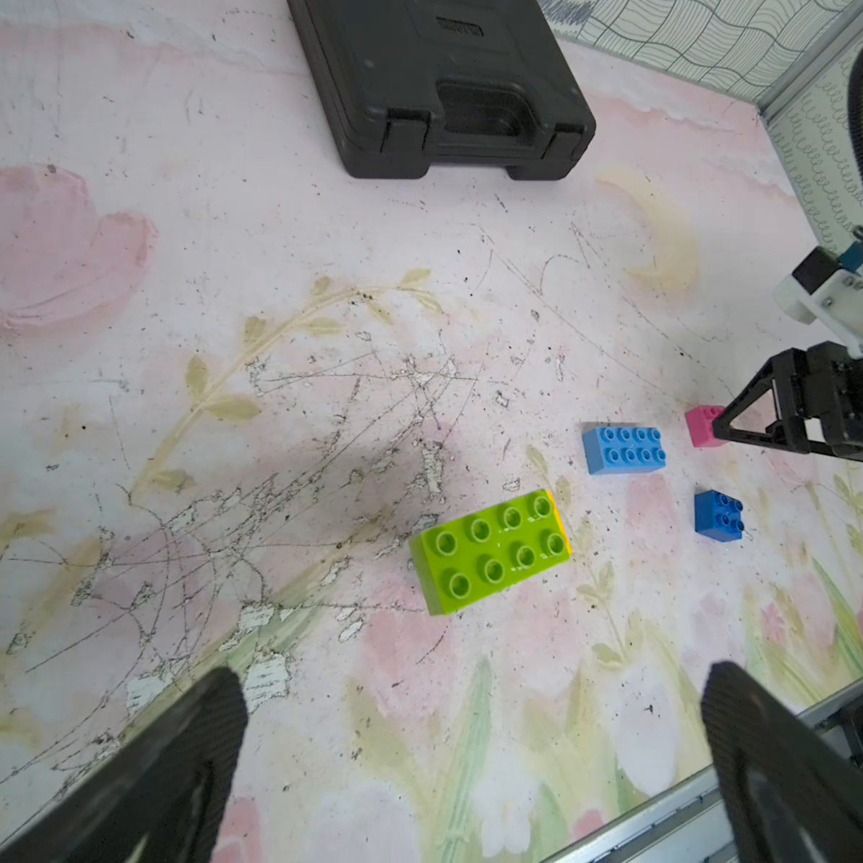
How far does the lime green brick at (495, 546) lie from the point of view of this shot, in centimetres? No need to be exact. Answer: ~20 centimetres.
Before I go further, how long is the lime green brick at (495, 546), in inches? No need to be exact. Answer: ~3 inches.
